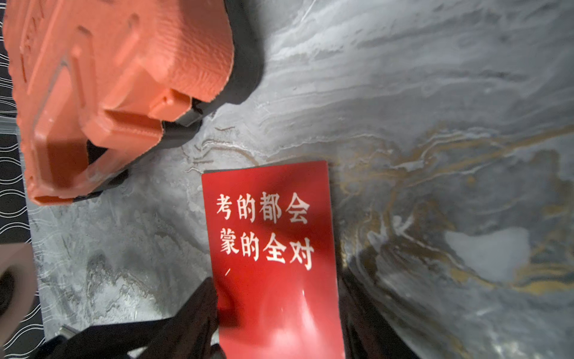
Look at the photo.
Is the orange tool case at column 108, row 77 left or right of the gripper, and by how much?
2.9 in to the left.

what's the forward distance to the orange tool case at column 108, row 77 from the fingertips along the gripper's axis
1.2 in.

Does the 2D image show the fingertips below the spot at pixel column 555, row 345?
No.

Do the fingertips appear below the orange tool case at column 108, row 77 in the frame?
Yes.

